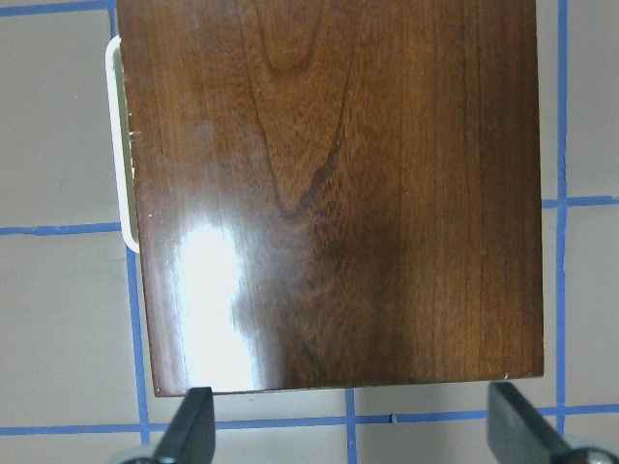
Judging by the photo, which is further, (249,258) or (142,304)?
(142,304)

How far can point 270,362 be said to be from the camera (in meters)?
0.298

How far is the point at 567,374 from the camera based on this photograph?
0.509m

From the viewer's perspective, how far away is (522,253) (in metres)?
0.288

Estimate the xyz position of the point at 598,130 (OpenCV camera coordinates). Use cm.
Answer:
(31.0, -11.2, 48.5)

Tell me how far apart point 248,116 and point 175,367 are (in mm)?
172

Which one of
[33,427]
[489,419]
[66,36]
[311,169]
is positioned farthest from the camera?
[33,427]

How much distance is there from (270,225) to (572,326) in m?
0.400

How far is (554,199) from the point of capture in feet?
1.614

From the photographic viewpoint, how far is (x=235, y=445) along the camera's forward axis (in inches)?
20.70

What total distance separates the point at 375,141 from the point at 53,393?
48.7 centimetres

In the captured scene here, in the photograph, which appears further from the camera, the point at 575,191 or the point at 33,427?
the point at 33,427

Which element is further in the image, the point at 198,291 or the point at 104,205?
the point at 104,205

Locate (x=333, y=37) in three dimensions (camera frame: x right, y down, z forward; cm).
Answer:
(1.3, -12.2, 27.9)

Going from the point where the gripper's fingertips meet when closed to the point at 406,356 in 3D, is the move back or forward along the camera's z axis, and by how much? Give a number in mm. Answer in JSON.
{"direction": "forward", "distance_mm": 136}

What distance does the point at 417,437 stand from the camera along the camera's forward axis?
1.703 ft

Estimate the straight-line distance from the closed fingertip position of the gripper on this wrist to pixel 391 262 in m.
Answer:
0.141

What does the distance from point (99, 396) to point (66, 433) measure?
0.062 m

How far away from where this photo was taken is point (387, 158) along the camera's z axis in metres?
0.284

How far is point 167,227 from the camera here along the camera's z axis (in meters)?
0.291

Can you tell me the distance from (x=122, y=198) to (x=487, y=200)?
0.267 metres

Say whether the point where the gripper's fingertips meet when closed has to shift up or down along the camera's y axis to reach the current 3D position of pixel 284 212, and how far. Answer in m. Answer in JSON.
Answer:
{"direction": "up", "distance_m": 0.071}

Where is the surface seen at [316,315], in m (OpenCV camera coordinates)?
(0.003, 0.054, 0.295)

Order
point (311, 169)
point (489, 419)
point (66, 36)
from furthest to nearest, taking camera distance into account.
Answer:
point (66, 36)
point (311, 169)
point (489, 419)

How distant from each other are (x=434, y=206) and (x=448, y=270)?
4.2cm

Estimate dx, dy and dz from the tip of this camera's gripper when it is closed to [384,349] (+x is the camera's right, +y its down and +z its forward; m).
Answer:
(0.035, 0.019, 0.135)

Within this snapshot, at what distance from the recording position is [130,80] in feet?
0.927
